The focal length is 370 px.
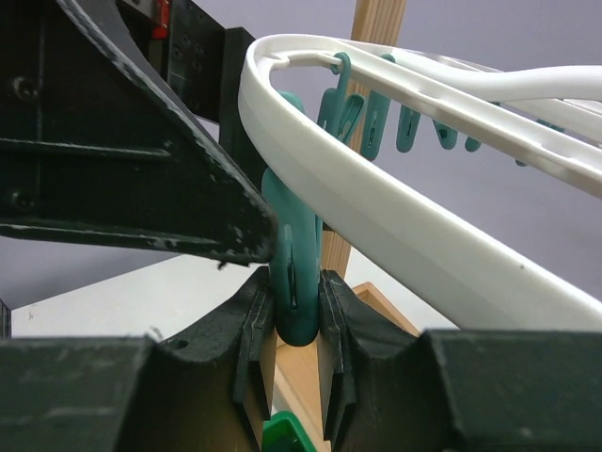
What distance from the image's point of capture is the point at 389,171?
30.98 inches

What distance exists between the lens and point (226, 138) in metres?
0.19

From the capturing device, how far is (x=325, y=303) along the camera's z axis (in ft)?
0.35

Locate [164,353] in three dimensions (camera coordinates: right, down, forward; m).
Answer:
(-0.014, 0.014, 0.039)

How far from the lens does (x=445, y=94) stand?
0.538ft

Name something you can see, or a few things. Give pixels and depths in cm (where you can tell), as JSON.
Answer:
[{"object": "white plastic oval drying hanger", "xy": [395, 226]}, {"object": "teal plastic clip", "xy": [293, 282], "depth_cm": 11.8}]

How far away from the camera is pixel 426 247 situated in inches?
3.18

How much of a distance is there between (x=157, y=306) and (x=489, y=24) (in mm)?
706

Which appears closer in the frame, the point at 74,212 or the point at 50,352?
the point at 50,352

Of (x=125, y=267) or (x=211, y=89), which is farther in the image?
(x=125, y=267)

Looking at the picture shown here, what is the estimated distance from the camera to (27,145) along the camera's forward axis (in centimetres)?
9.5

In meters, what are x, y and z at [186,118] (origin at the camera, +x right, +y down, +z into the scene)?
(-0.027, -0.026, 0.090)

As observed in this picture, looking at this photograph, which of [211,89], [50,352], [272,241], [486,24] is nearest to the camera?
[50,352]

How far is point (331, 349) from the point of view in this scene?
9.5cm

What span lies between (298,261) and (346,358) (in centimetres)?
4.1

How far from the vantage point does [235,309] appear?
9.6 centimetres

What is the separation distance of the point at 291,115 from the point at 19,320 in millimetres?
702

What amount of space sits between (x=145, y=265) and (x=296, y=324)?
707 millimetres
